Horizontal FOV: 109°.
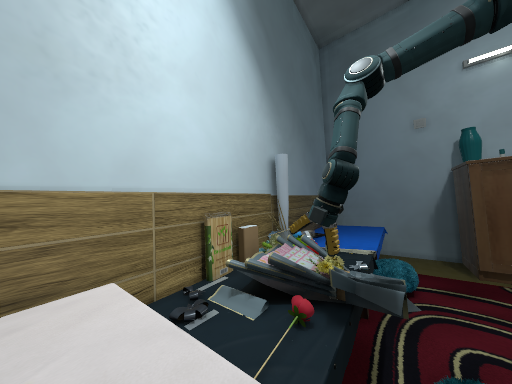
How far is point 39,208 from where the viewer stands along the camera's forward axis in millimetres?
403

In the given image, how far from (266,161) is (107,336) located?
1.019 metres

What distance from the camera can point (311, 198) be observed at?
1.713 meters

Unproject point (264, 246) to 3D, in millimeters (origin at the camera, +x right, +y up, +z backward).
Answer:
(48, -309, -1042)

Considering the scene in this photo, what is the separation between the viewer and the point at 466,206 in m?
1.339

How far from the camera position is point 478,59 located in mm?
1464

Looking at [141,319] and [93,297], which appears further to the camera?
[93,297]

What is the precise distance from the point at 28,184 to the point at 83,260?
204mm

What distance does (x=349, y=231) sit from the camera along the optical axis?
1526mm

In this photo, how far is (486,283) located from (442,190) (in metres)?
0.755

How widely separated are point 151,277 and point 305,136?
1602mm

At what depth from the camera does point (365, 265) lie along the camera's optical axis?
71.7 cm

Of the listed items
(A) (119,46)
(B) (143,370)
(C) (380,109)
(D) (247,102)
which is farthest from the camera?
(C) (380,109)

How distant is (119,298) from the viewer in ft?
1.213

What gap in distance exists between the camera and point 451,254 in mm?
1572

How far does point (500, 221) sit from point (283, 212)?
1382mm

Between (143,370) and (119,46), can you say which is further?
(119,46)

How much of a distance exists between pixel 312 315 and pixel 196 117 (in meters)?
0.787

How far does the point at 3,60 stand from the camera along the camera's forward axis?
383 mm

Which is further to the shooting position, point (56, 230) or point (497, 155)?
point (497, 155)

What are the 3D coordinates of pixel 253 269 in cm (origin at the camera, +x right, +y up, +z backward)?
(-0.7, -23.2, -55.2)

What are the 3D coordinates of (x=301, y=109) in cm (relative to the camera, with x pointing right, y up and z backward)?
(41.8, 75.8, -169.2)

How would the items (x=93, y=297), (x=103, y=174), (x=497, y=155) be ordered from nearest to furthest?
(x=93, y=297) < (x=103, y=174) < (x=497, y=155)
